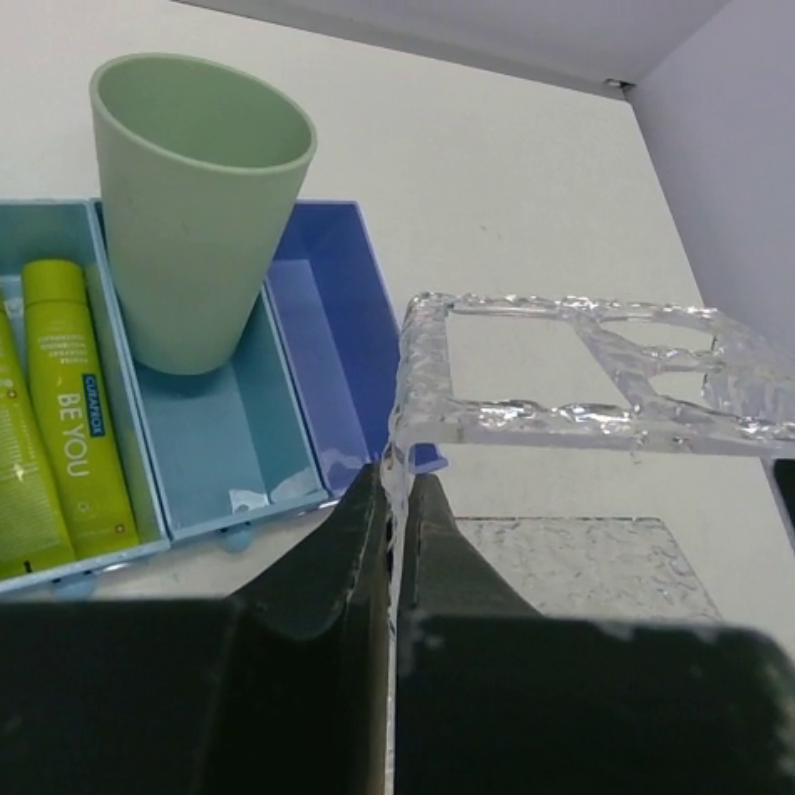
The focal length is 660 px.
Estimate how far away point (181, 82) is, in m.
0.281
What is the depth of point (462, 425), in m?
0.112
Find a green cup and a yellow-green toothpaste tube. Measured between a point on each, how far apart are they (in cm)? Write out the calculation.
Green cup: at (218, 129), depth ~ 29.9 cm
Yellow-green toothpaste tube: at (69, 397), depth ~ 31.5 cm
Difference across the image ~ 14.5 cm
Depth difference = 31.5 - 29.9 = 1.6 cm
Distance = sqrt(difference across the image**2 + depth difference**2) = sqrt(14.5**2 + 1.6**2) = 14.6 cm
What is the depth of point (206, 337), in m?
0.315
